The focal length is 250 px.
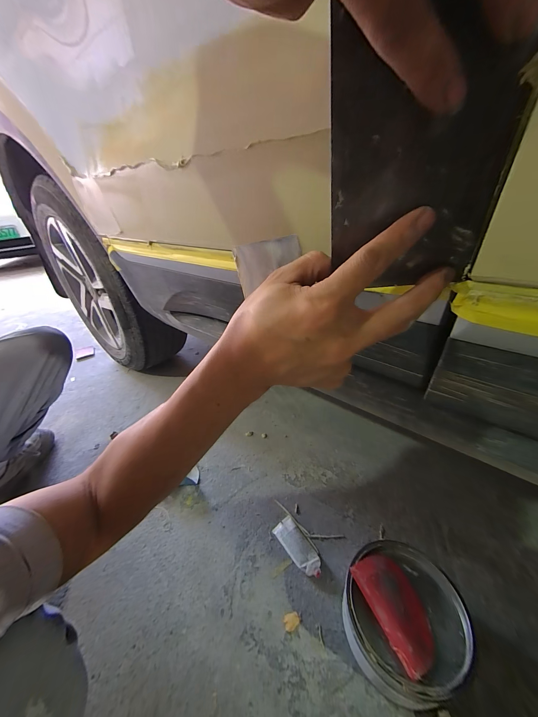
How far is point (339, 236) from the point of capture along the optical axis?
0.170 meters

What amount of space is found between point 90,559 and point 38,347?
0.429m

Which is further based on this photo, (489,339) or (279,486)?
(279,486)

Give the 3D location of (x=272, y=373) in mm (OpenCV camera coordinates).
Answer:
(3, 11, 186)

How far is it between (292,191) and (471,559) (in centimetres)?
64.3

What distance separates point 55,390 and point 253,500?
491mm

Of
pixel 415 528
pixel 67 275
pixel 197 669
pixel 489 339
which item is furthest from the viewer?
pixel 67 275

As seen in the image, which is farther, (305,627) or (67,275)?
(67,275)

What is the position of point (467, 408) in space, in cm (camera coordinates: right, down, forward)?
(19.5, 5.0, 24.5)

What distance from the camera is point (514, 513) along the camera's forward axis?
0.486 m

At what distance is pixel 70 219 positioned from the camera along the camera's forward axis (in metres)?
0.645

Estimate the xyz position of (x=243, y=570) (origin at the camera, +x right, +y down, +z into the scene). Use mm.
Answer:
(-47, 395, 463)

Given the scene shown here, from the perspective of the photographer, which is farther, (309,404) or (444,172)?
(309,404)

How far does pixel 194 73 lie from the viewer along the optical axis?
0.237 meters

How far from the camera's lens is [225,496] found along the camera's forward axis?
58.5 cm

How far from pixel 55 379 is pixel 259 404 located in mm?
521

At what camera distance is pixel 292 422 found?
750 mm

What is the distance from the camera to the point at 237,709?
1.108 ft

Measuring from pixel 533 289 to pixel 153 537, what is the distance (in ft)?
2.273

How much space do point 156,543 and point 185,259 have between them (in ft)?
1.843

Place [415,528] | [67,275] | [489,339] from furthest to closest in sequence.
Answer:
[67,275] > [415,528] > [489,339]

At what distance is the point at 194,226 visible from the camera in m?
0.321

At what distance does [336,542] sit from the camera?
1.587ft
